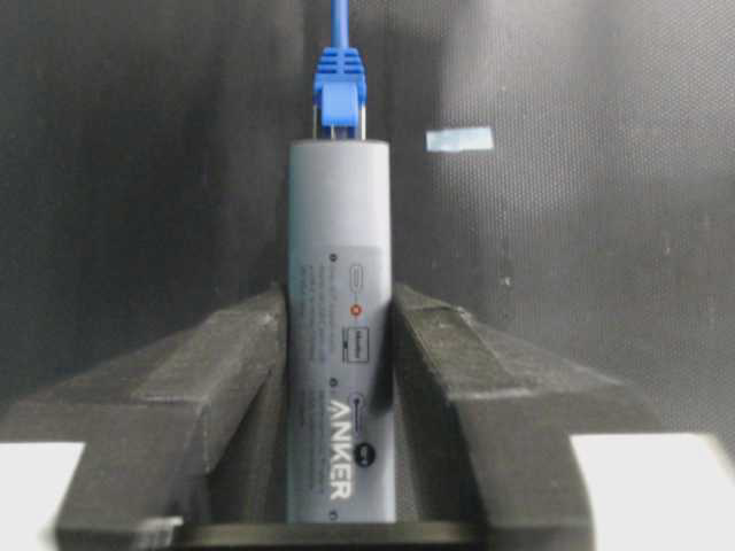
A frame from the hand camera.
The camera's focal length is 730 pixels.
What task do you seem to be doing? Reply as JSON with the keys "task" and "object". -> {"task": "gripping or handling a device with a cable plugged into it", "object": "grey Anker hub"}
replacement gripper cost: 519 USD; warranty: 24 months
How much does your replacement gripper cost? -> The replacement gripper costs 519 USD.
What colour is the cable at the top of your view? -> The cable is blue.
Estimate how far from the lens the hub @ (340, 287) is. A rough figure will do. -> ~143 mm
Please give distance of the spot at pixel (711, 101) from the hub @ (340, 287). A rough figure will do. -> ~110 mm
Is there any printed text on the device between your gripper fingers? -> Yes, there is text printed on the device.
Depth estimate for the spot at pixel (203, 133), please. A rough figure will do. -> ~178 mm
